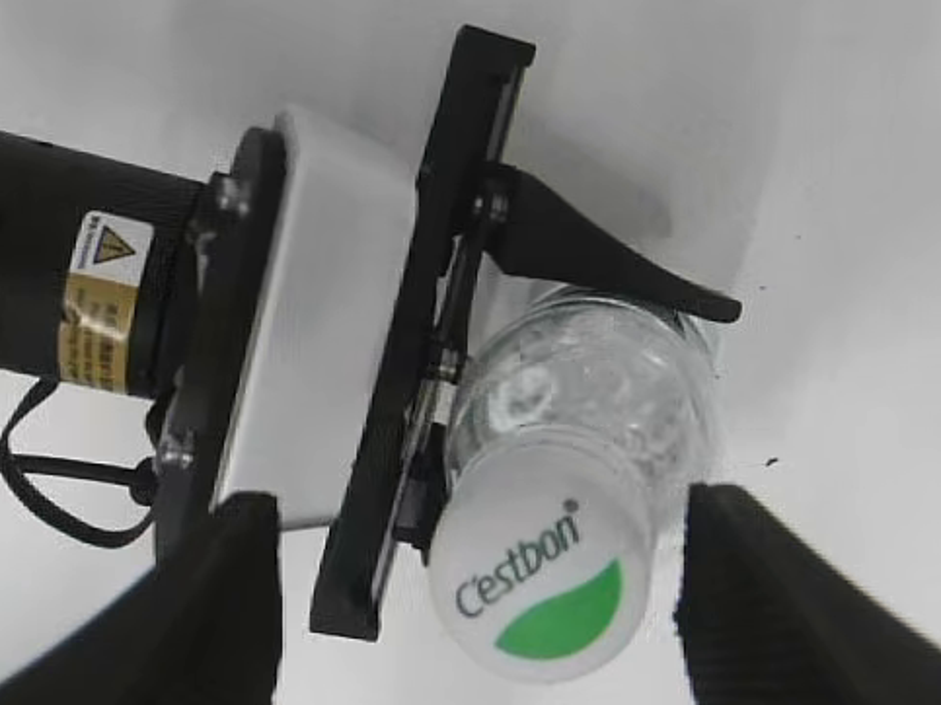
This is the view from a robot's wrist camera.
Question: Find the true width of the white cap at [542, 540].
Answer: Close to 3 cm.

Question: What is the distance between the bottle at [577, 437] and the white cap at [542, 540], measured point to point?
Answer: Just about 2 cm.

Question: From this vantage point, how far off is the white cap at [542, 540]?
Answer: Around 13 cm.

